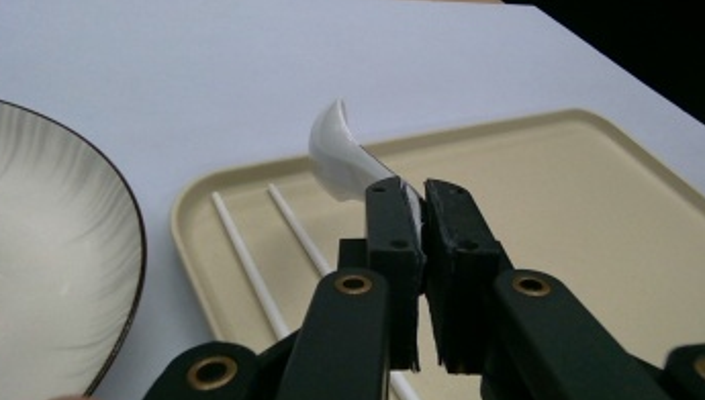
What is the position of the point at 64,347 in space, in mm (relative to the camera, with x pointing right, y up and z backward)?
(-97, -50, -151)

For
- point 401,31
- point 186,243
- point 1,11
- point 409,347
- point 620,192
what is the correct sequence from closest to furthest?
1. point 409,347
2. point 186,243
3. point 1,11
4. point 620,192
5. point 401,31

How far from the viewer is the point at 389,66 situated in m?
0.372

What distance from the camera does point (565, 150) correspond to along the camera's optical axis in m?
0.353

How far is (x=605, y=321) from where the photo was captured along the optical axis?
9.31 inches

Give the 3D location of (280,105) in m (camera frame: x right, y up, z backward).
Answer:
(-0.046, 0.062, -0.293)

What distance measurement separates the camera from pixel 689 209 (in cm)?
34.3

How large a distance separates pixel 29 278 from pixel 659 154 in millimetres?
481

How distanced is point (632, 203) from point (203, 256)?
12.10 inches

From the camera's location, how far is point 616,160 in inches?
14.44

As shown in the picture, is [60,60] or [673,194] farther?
[673,194]

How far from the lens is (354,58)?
1.199 ft

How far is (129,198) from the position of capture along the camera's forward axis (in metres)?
0.173

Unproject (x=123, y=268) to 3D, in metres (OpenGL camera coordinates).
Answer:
(-0.082, -0.025, -0.161)

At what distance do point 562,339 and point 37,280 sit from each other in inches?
7.16

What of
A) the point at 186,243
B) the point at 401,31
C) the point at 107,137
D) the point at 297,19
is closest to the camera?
the point at 186,243

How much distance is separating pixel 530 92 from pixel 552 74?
0.234ft

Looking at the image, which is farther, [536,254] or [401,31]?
[401,31]

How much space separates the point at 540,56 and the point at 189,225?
1.440ft

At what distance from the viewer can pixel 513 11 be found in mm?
571

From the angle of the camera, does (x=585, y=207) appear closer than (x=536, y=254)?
No

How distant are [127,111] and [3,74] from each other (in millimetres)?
64

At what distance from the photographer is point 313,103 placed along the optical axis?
0.305 meters
